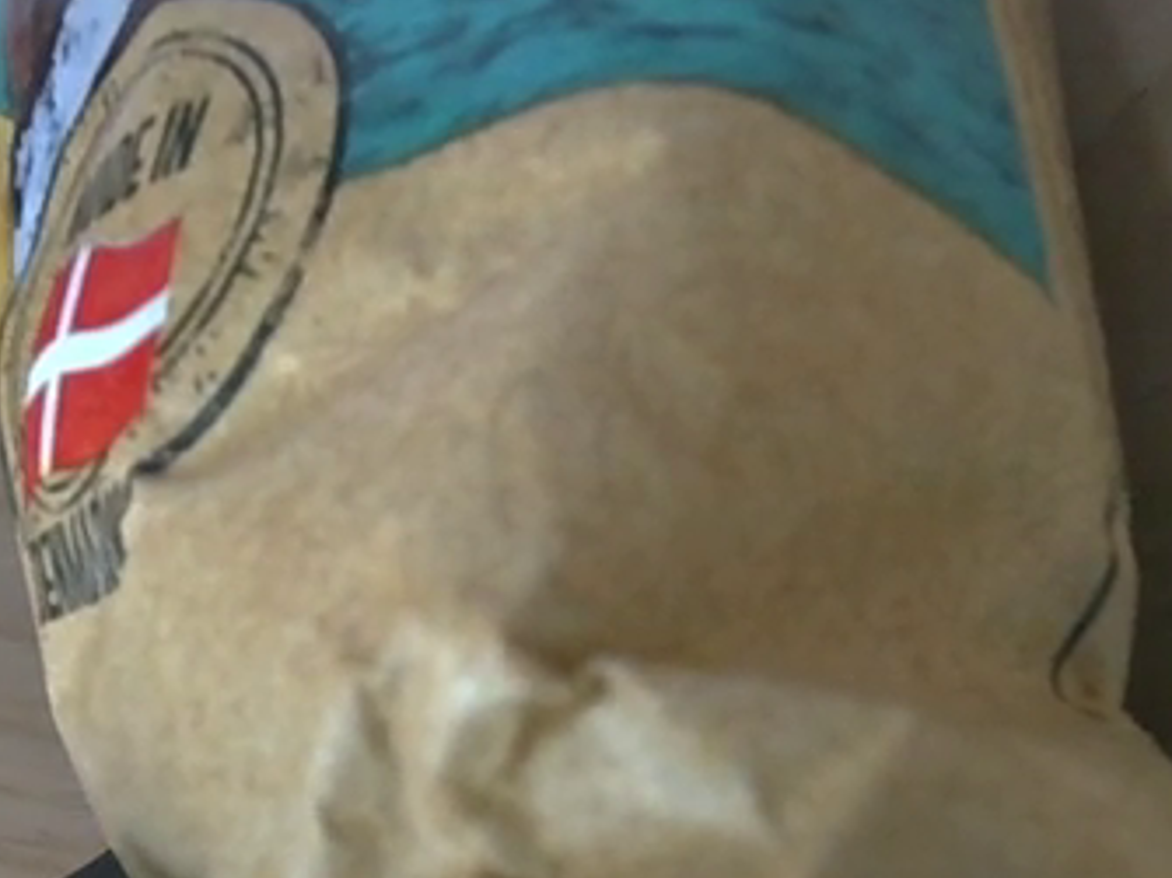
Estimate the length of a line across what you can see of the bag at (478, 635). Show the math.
Real size ≈ 6.6 cm
Endpoints: (60, 731), (1124, 487)
Size in the image = √((1124 − 60)² + (731 − 487)²) = 1092 px
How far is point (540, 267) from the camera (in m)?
0.073
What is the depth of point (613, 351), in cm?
7.0
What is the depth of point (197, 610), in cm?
7.8
